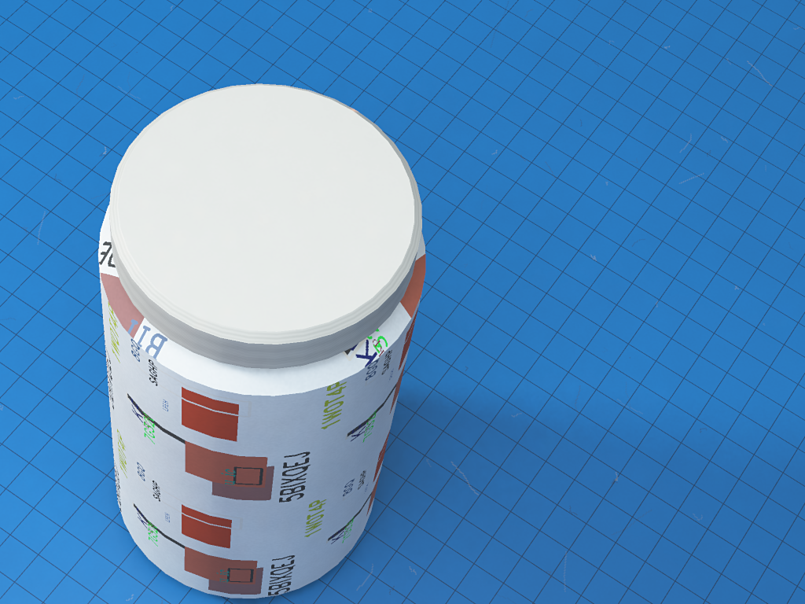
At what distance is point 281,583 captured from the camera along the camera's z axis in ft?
1.592

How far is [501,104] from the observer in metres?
0.599

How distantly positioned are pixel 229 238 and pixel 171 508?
0.326ft

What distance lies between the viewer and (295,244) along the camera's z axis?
382 millimetres

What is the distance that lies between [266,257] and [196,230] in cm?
1.7

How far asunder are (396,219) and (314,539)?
4.59 inches

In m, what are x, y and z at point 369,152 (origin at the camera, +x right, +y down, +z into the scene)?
(-0.008, -0.034, 0.397)

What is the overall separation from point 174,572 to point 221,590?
0.014 metres

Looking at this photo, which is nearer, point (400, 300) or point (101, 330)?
point (400, 300)

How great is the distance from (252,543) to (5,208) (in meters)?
0.162

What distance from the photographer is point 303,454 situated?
415mm

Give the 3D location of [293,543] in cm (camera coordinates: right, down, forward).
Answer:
(-2.9, 6.5, 46.3)

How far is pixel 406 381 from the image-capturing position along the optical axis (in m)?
0.539

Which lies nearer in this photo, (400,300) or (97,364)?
(400,300)

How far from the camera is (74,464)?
0.512m

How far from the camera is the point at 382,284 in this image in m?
0.379

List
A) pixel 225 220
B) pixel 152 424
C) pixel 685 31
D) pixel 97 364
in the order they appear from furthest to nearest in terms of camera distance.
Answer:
1. pixel 685 31
2. pixel 97 364
3. pixel 152 424
4. pixel 225 220

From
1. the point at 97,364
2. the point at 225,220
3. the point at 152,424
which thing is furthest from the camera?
the point at 97,364

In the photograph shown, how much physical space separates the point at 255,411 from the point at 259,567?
0.093 m

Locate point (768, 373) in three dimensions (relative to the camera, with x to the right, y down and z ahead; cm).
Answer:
(11.8, 2.3, 55.5)

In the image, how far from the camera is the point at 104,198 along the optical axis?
0.561m

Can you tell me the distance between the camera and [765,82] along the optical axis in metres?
0.618
